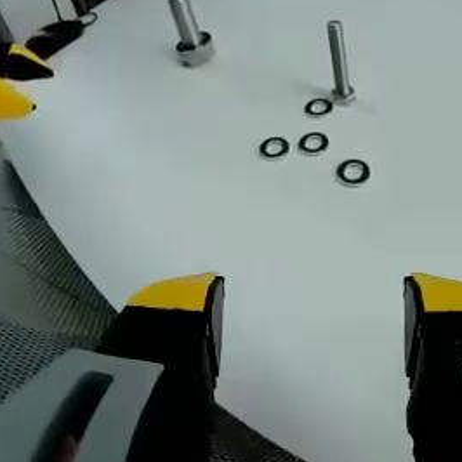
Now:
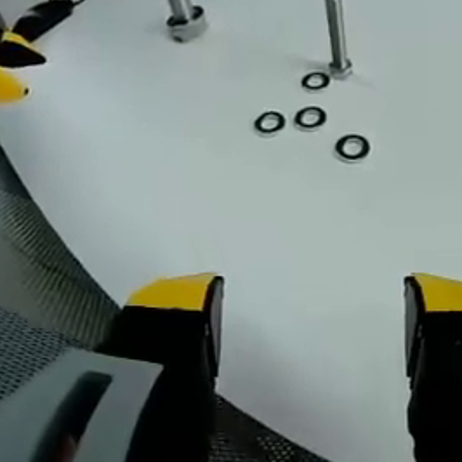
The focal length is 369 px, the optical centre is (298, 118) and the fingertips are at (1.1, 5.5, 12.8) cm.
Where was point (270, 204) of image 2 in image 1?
[272, 226]
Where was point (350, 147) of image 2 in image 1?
[350, 172]
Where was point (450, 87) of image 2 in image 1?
[450, 111]
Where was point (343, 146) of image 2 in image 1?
[344, 171]
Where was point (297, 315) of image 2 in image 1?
[300, 332]
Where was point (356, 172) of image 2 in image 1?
[357, 196]
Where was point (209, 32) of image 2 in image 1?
[216, 58]
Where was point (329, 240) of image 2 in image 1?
[329, 260]
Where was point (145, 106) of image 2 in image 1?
[152, 130]
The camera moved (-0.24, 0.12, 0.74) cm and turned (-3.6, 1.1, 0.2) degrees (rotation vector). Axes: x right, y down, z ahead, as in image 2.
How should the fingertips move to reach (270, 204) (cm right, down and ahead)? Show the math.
In image 1: (272, 226)
Lens distortion: small
Without the rotation = (272, 226) rotated by (3.6, -1.1, -0.2) degrees = (266, 201)
Disparity in x = 266 - 270 = -4 px, too small to triangulate
Depth: about 19.0 cm
Right of the camera = (x - centre x) * depth / focal length = (270 - 298) * 19.0 / 369 = -1.4 cm
Down from the camera = (y - centre y) * depth / focal length = (204 - 118) * 19.0 / 369 = 4.4 cm
From the fingertips = (right, down, depth) - fingertips = (-1.4, 4.4, 19.0) - (1.1, 5.5, 12.8) = (-2.5, -1.1, 6.2) cm
Between the fingers? no
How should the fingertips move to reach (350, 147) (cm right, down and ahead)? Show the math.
In image 1: (350, 172)
Lens distortion: small
Without the rotation = (350, 172) rotated by (3.6, -1.1, -0.2) degrees = (343, 148)
Disparity in x = 343 - 350 = -7 px, too small to triangulate
Depth: about 20.8 cm
Right of the camera = (x - centre x) * depth / focal length = (350 - 298) * 20.8 / 369 = 2.9 cm
Down from the camera = (y - centre y) * depth / focal length = (147 - 118) * 20.8 / 369 = 1.6 cm
From the fingertips = (right, down, depth) - fingertips = (2.9, 1.6, 20.8) - (1.1, 5.5, 12.8) = (1.8, -3.9, 8.0) cm
Between the fingers? no
